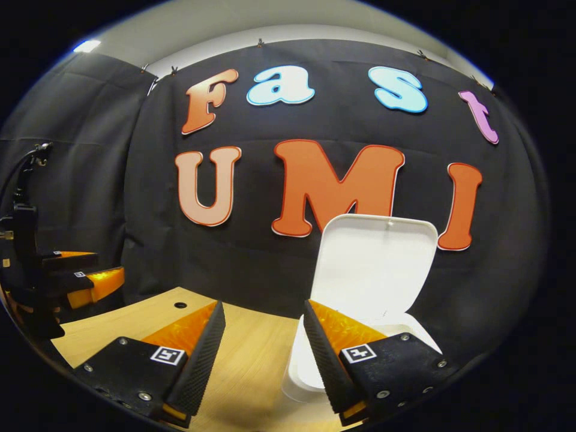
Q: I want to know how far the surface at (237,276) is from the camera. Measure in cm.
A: 66.8
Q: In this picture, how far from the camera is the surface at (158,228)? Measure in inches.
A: 26.2
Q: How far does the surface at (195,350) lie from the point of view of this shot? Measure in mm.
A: 65
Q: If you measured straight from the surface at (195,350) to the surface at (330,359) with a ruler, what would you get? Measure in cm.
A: 6.7
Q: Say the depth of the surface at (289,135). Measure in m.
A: 0.538
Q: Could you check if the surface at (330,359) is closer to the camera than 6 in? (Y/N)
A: Y
